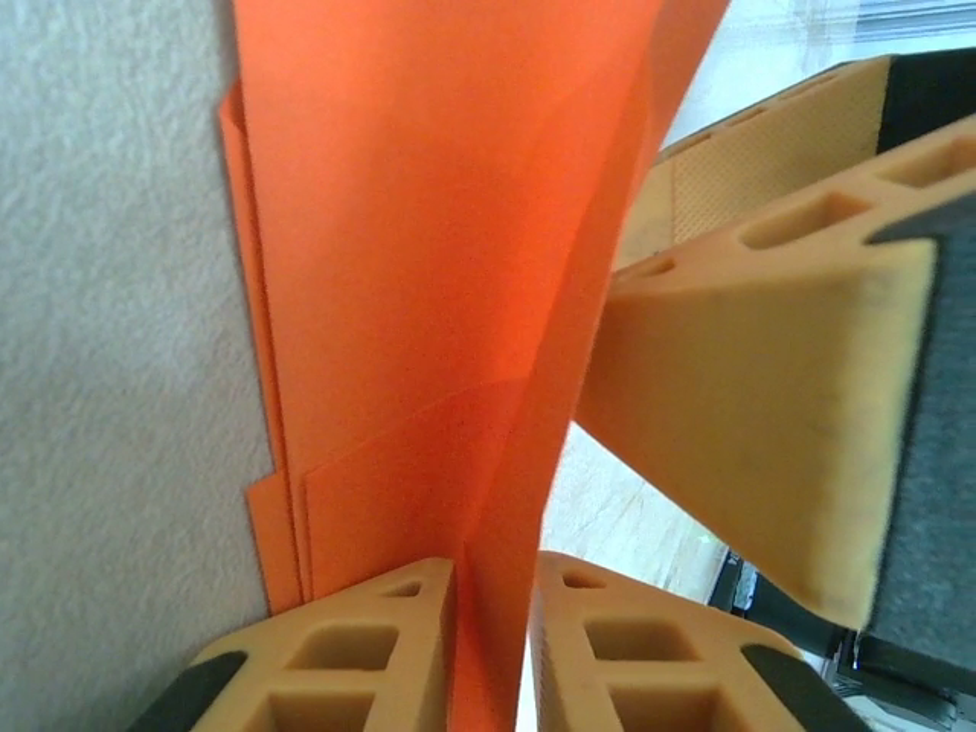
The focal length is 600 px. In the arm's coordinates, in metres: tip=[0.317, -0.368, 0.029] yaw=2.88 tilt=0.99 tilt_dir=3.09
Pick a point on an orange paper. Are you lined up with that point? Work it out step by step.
Orange paper: pixel (438, 159)
Going straight down, the gripper lands at: (487, 579)
Error right in the image ≈ 0.000 m
Error up in the image ≈ 0.063 m
Image right, in the arm's axes = (cos(yaw), sin(yaw)) = (cos(2.88), sin(2.88)) = (-0.966, 0.259)
Image up, in the arm's axes = (-sin(yaw), cos(yaw)) = (-0.259, -0.966)
Move = error right × image right + error up × image up = 0.000 × (-0.966, 0.259) + 0.063 × (-0.259, -0.966) = (-0.016, -0.061) m
Target = tip + move = (0.317, -0.368) + (-0.016, -0.061) = (0.301, -0.429) m
Length of the move = √((-0.016)² + (-0.061)²) = 0.063 m
Lined up (within 0.02 m)? 0.063 ≥ 0.02, so no
